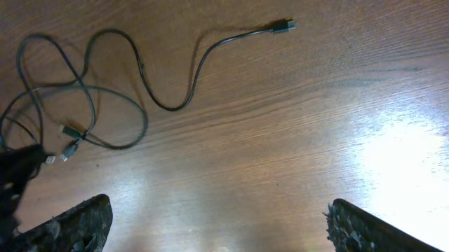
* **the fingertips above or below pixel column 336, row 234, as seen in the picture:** above
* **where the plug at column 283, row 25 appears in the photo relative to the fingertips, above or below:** above
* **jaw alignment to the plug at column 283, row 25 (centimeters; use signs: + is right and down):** (6.4, -6.8)
